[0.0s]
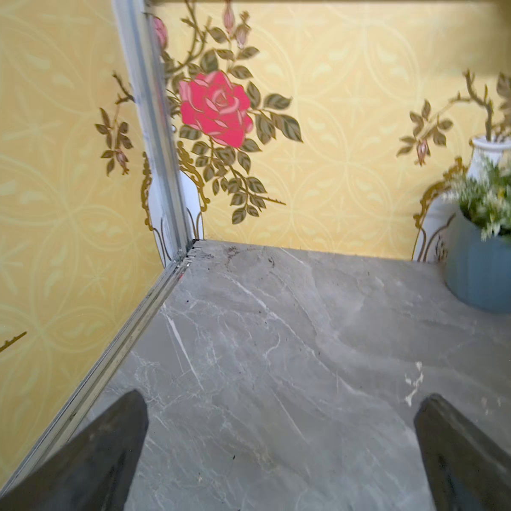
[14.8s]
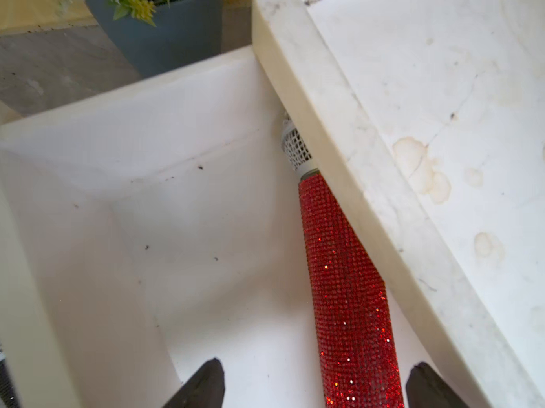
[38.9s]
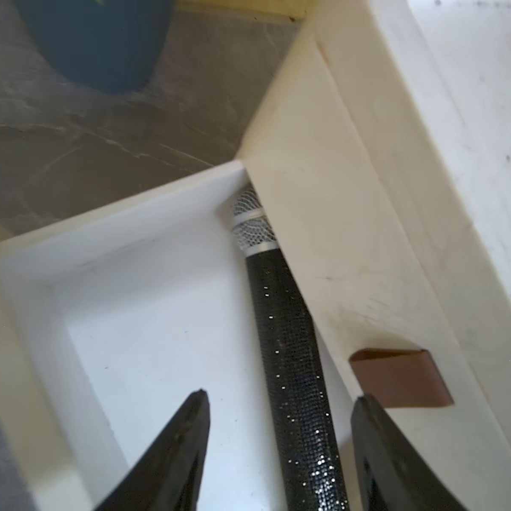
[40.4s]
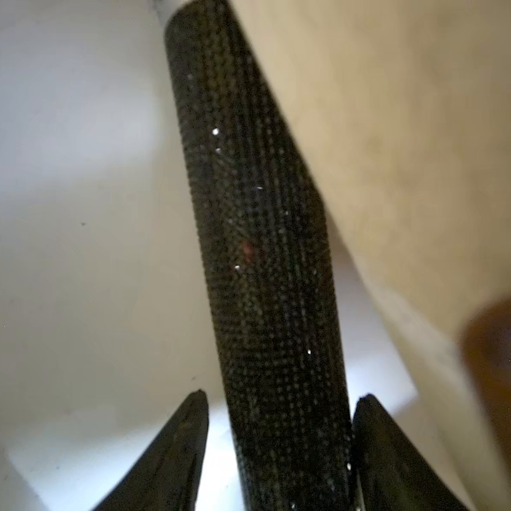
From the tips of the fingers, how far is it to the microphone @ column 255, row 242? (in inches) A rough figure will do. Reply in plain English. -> The gap from the gripper tips to the microphone @ column 255, row 242 is around 2 inches.
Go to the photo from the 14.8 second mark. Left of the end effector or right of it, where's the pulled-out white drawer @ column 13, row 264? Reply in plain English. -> To grasp the pulled-out white drawer @ column 13, row 264, the jaws have to slide left.
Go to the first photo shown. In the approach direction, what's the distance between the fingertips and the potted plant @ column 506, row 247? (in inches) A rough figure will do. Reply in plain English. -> The potted plant @ column 506, row 247 lies ahead of the gripper tips, along the gripper axis, by 10 inches.
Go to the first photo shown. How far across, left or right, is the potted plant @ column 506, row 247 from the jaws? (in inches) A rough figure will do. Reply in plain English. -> Centering the tool tip on the potted plant @ column 506, row 247 calls for a sideways translation of 11 inches right.
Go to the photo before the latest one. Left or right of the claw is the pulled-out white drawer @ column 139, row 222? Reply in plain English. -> Horizontally, the pulled-out white drawer @ column 139, row 222 is offset from the gripper to the left.
